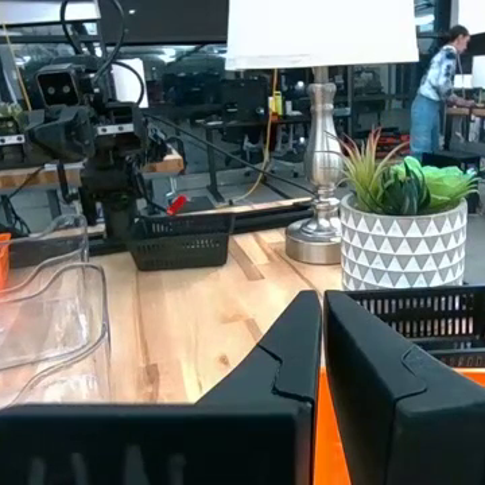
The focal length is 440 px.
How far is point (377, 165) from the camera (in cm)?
44.8
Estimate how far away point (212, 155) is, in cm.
480.6
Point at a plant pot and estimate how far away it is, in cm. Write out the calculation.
Pixel: (403, 251)
Opposite edges: (342, 242), (464, 242)
Size in the image = 464 - 342 = 122 px
Real size ≈ 11.9 cm
Distance = focal length · real size / size in the image = 440 · 11.9 / 122 = 42.9 cm
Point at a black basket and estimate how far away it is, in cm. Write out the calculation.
Pixel: (181, 241)
Opposite edges: (127, 244), (228, 240)
Size in the image = √((228 - 127)² + (244 - 240)²) = 101 px
Real size ≈ 14.4 cm
Distance = focal length · real size / size in the image = 440 · 14.4 / 101 = 62.7 cm
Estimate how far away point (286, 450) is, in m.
0.036
